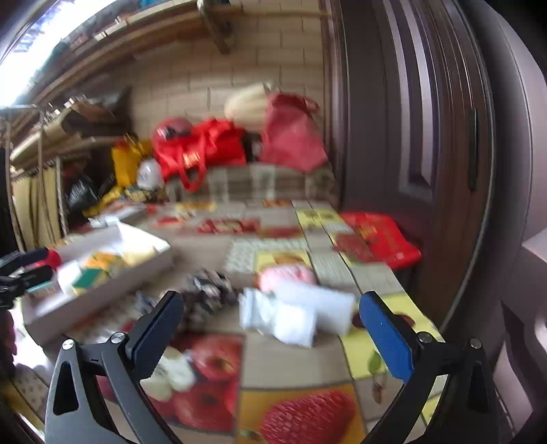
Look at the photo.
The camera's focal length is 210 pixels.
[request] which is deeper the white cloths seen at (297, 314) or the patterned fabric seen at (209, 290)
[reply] patterned fabric
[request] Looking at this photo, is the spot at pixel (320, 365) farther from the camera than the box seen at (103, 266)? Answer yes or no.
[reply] no
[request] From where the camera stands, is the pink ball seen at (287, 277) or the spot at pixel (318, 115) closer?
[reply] pink ball seen at (287, 277)
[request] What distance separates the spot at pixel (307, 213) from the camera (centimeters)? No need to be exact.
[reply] 62
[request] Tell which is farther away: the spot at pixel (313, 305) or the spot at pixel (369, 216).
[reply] spot at pixel (369, 216)
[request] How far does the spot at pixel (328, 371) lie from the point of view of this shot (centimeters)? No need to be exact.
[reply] 16
